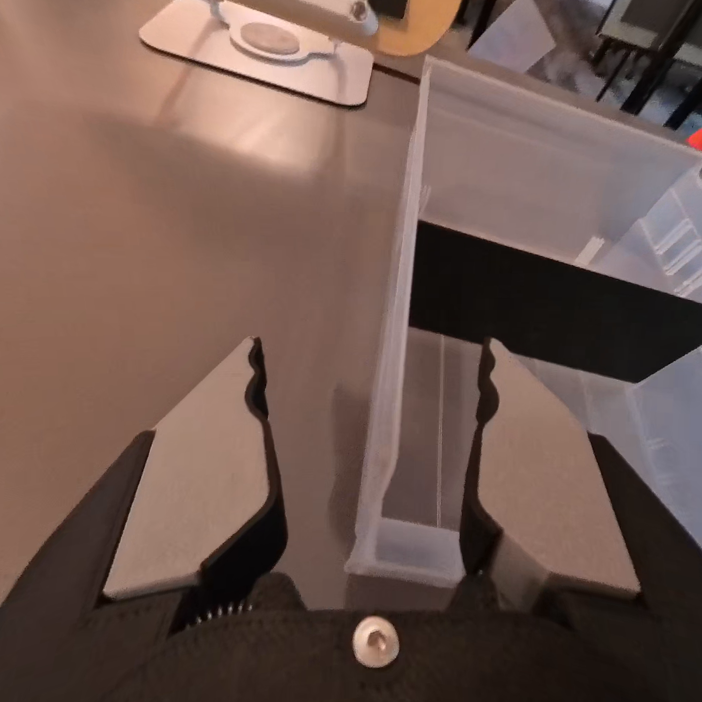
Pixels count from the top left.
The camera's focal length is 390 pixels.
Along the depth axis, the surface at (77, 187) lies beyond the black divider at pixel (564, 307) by 5.5 cm.
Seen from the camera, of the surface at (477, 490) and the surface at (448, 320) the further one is the surface at (448, 320).
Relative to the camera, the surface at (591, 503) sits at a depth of 6.8 cm.
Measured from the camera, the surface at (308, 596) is 16.1 cm away.
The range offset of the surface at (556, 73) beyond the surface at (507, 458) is 314.4 cm.
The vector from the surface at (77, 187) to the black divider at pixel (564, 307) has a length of 32.1 cm.
